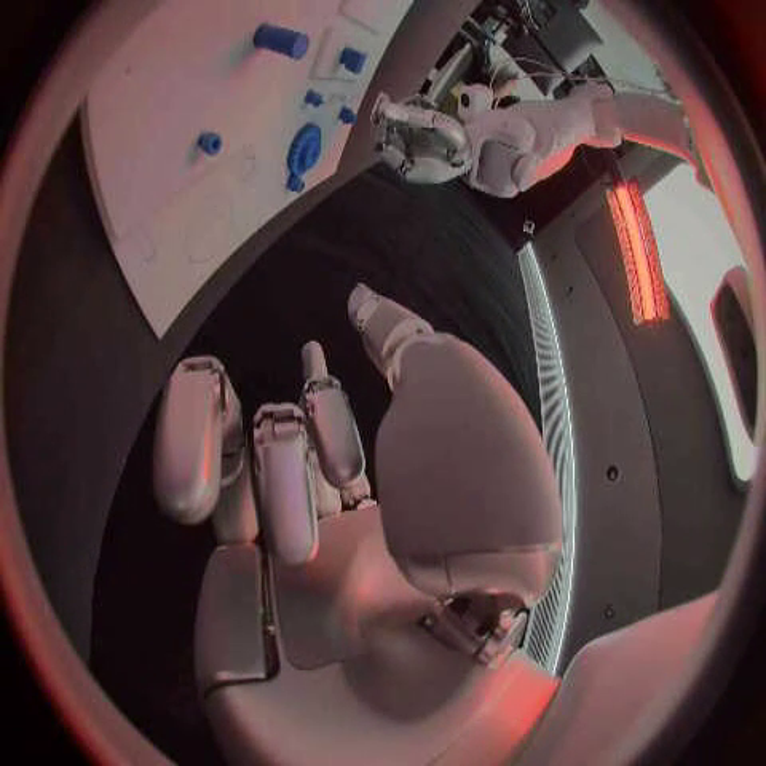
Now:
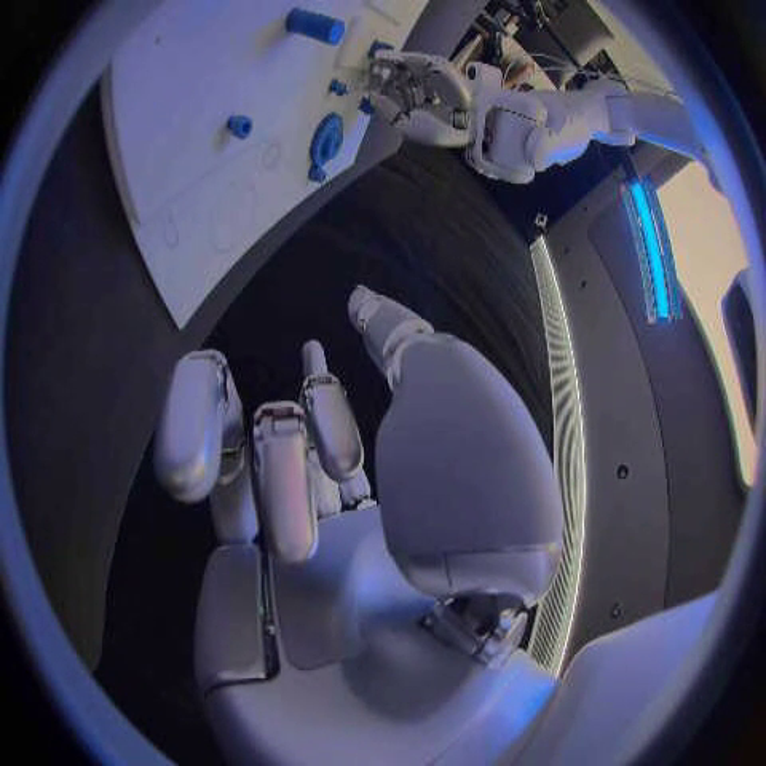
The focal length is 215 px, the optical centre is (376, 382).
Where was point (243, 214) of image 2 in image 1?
[219, 226]
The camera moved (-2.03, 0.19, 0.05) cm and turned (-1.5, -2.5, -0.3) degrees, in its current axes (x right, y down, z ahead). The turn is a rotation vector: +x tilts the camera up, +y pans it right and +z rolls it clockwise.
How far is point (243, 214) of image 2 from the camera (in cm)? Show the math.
Same point in image 1: (219, 226)
Lens distortion: too large to triangulate
Depth by eye ≈ 17.0 cm
